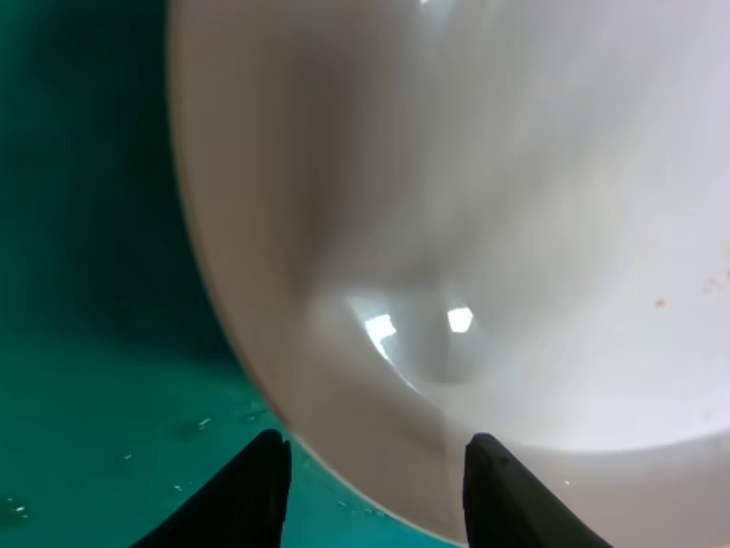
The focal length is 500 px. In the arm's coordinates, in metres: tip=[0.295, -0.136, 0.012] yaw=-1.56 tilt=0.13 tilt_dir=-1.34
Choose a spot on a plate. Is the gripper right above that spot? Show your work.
Plate: at (577, 232)
Going straight down, the gripper lands at: (368, 424)
Gap right in the picture ≈ 0.042 m
Gap up in the picture ≈ 0.038 m
Picture right, in the arm's axes = (cos(yaw), sin(yaw)) = (cos(-1.56), sin(-1.56)) = (0.011, -1.000)
Picture up, in the arm's axes = (-sin(yaw), cos(yaw)) = (1.000, 0.011)
Move = gap right * picture right + gap up * picture up = 0.042 * (0.011, -1.000) + 0.038 * (1.000, 0.011) = (0.038, -0.042) m
New position = tip + move = (0.295, -0.136) + (0.038, -0.042) = (0.333, -0.178) m
Distance to move = sqrt(0.038^2 + (-0.042)^2) = 0.057 m
Lined up (within 0.02 m)? 0.057 >= 0.02, so no
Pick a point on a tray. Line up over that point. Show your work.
Tray: at (20, 232)
Going straight down, the gripper lands at: (368, 424)
Gap right in the picture ≈ -0.059 m
Gap up in the picture ≈ 0.042 m
Picture right, in the arm's axes = (cos(yaw), sin(yaw)) = (cos(-1.56), sin(-1.56)) = (0.011, -1.000)
Picture up, in the arm's axes = (-sin(yaw), cos(yaw)) = (1.000, 0.011)
Move = gap right * picture right + gap up * picture up = -0.059 * (0.011, -1.000) + 0.042 * (1.000, 0.011) = (0.041, 0.059) m
New position = tip + move = (0.295, -0.136) + (0.041, 0.059) = (0.336, -0.077) m
Distance to move = sqrt(0.041^2 + 0.059^2) = 0.072 m
Already lined up (within 0.02 m)? 0.072 >= 0.02, so no
